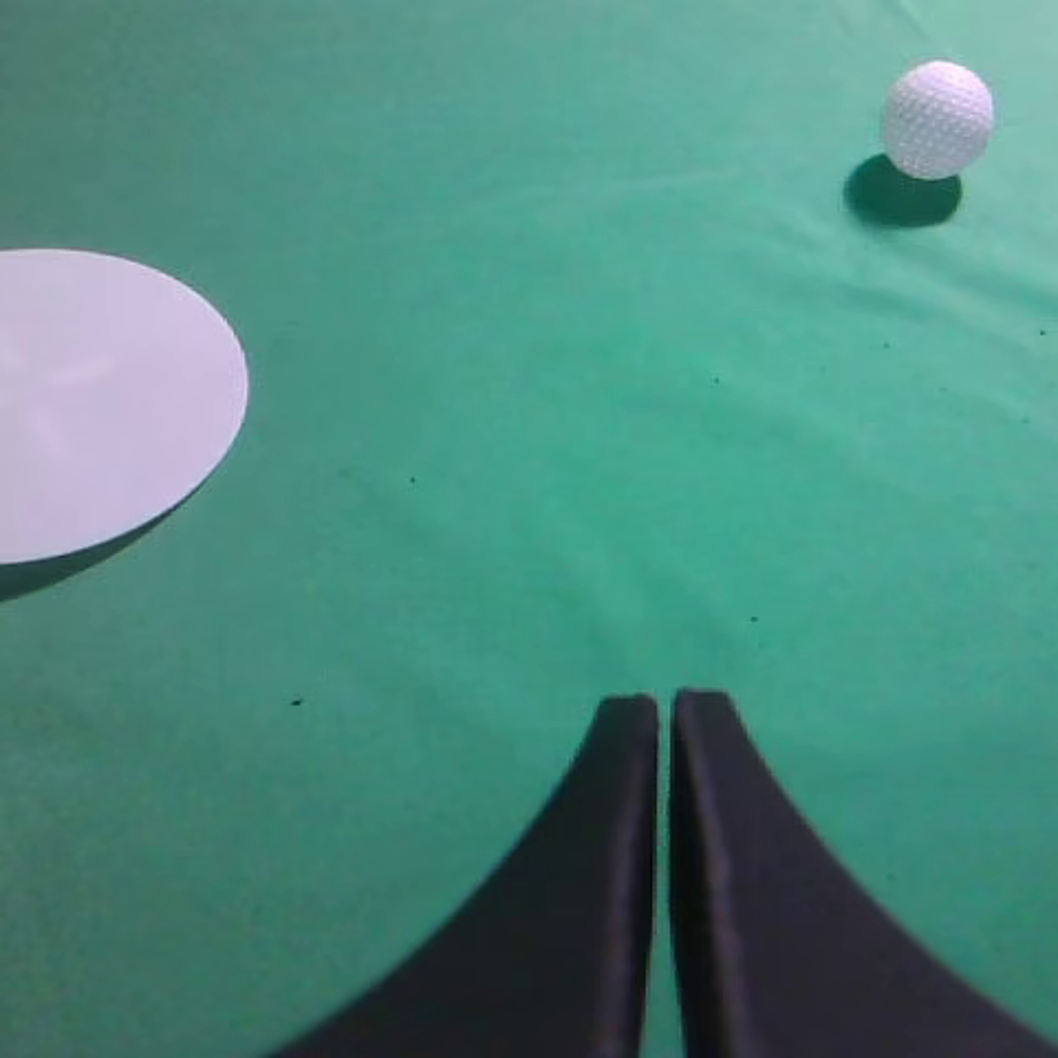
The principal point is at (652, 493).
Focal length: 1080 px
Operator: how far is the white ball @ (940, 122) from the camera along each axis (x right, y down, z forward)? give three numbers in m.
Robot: [0.099, -0.128, 0.378]
